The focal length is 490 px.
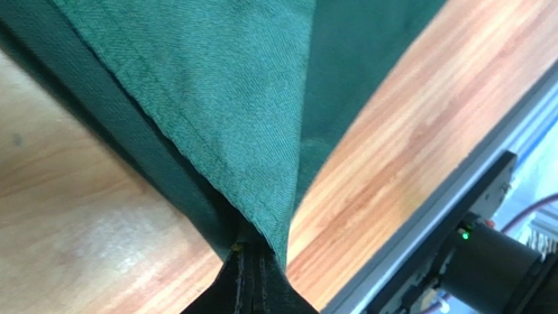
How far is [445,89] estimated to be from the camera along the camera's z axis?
27.1 centimetres

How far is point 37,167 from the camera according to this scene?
0.110 meters

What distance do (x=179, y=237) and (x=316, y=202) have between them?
0.078 meters

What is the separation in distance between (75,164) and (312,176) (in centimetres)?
10.4

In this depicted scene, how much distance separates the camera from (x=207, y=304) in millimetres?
93

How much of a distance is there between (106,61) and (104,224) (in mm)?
47

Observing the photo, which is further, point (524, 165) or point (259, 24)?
point (524, 165)

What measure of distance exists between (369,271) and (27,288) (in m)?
0.236

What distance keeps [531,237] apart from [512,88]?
46.0cm

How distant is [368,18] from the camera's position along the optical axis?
0.617ft

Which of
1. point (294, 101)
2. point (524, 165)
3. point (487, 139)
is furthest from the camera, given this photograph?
point (524, 165)

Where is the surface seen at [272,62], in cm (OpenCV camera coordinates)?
(-0.2, -2.9, 15.3)

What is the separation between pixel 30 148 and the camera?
107 millimetres

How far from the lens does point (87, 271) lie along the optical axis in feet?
0.443

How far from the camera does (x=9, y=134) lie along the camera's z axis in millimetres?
102

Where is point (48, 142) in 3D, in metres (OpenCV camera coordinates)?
(-0.053, -0.003, 0.110)

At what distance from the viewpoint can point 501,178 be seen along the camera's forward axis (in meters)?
0.420

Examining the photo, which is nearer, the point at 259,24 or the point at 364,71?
the point at 259,24

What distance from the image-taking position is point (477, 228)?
38.1 centimetres

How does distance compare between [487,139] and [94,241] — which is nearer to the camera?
[94,241]

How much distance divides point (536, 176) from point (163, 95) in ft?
1.847

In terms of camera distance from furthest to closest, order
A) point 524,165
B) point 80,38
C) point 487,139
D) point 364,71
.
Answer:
1. point 524,165
2. point 487,139
3. point 364,71
4. point 80,38

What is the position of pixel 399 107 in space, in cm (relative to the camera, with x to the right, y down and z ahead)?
(5.7, -2.4, 23.9)
